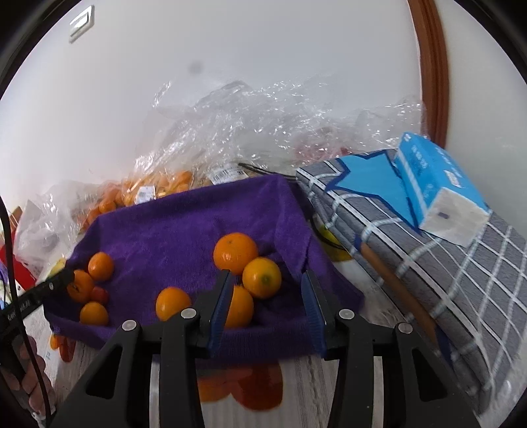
Which way in the image, up or down, should the robot move the yellow-orange fruit at pixel <262, 277> to put it at the blue tissue pack at pixel <435, 194>?
=> up
For the blue tissue pack at pixel <435, 194> to reach the towel at pixel <198, 224>, which depth direction relative to the camera is needed: farther or closer?
=> farther
In terms of the image's left and right, which way does the towel at pixel <198, 224> go to reach the blue tissue pack at pixel <435, 194>?
=> right
Quick check: is the yellow-orange fruit at pixel <262, 277> too wide for fingers that open to 1.4 cm? True or false?
=> true
Seen from the wrist camera, is moving the blue tissue pack at pixel <435, 194> toward the yellow-orange fruit at pixel <262, 277> a move to the right or to the left?
=> left
hey, quick one: if someone slid the towel at pixel <198, 224> over to the yellow-orange fruit at pixel <262, 277>, would it be getting closer to the camera or farther from it?
=> closer
